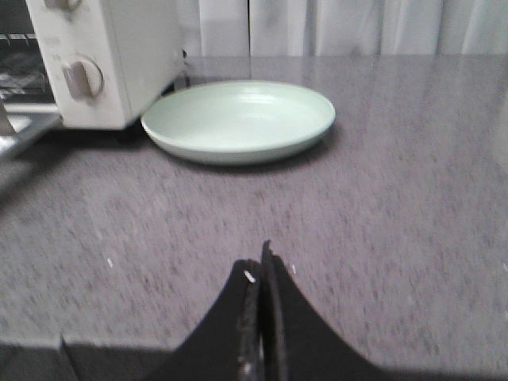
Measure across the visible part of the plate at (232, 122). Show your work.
Actual size ≈ 18.2 cm
Edge pixels: (141, 123), (332, 123)
Size in pixels = 332 - 141 = 191 px
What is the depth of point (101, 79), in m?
0.348
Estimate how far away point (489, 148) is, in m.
0.370
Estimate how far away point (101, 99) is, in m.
0.360
